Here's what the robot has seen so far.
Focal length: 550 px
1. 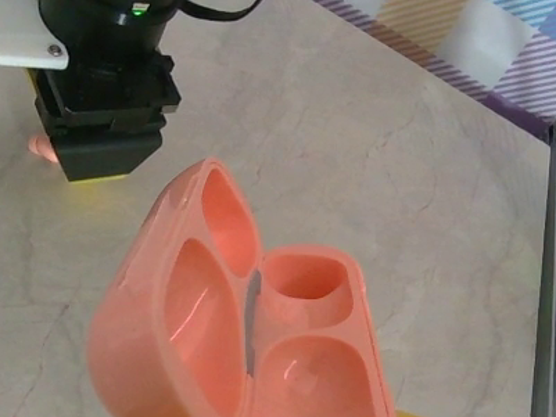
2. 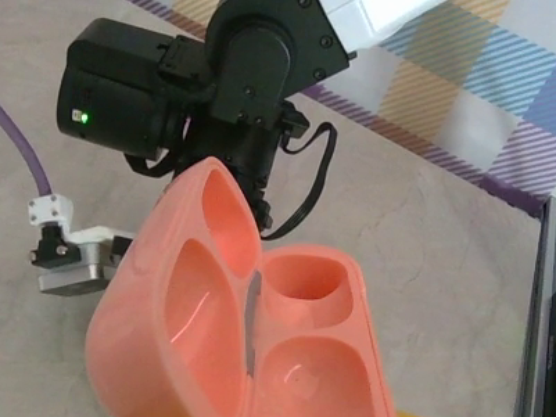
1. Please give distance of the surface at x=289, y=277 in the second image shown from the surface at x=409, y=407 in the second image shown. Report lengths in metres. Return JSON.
{"answer_m": 0.331}
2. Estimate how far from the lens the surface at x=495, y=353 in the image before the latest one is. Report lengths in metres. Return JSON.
{"answer_m": 0.371}
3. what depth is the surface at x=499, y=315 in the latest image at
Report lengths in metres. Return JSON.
{"answer_m": 0.500}
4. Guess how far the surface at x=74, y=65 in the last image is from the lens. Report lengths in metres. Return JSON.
{"answer_m": 0.306}
